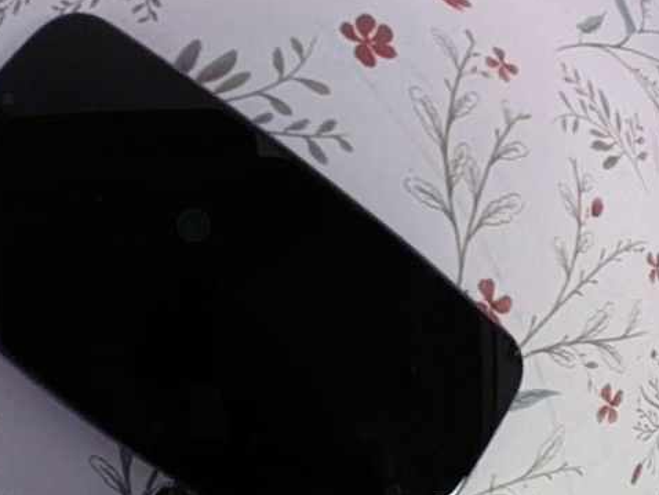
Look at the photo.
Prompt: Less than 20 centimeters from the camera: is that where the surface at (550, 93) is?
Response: Yes

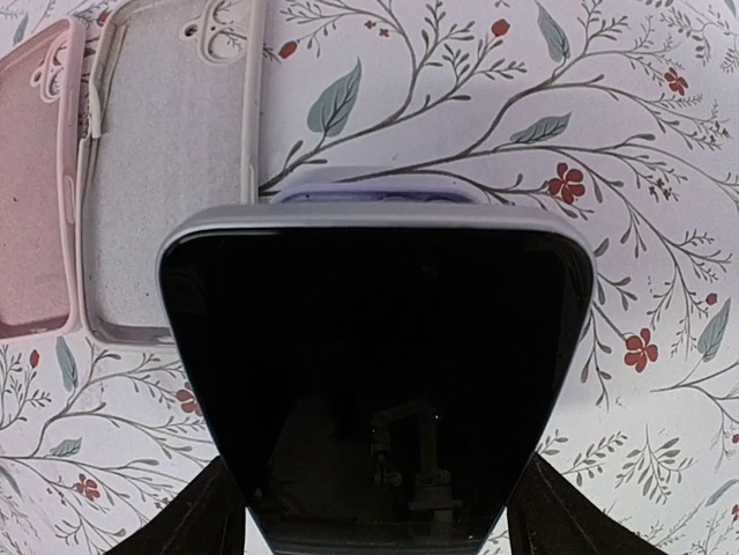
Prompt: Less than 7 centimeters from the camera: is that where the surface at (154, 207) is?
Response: No

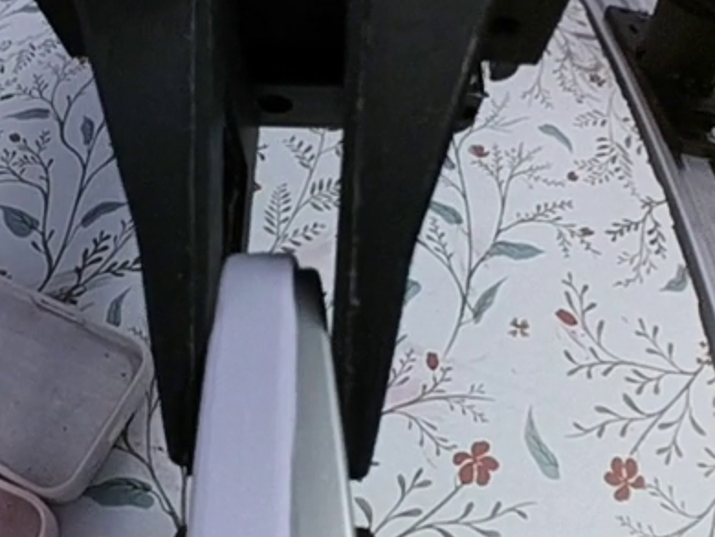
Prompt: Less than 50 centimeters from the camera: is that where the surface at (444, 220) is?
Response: Yes

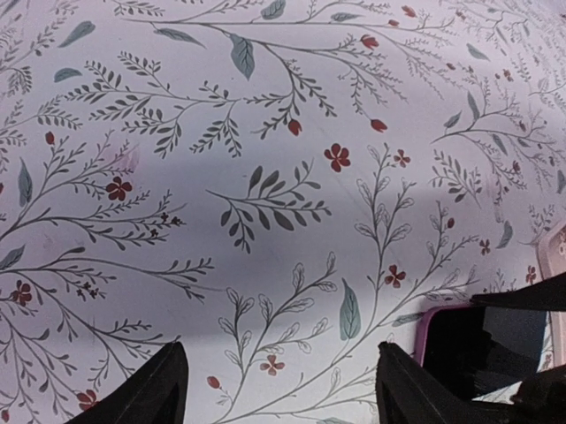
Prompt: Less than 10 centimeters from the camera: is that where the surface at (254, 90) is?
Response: No

